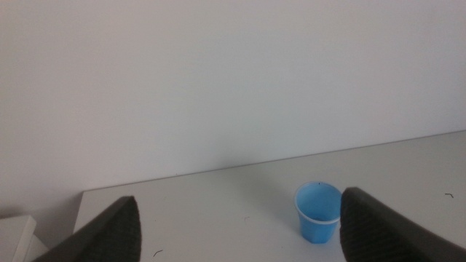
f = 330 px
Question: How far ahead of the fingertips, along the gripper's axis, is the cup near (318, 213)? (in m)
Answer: About 0.32 m

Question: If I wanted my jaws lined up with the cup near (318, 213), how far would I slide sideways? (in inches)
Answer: Right by 5 in

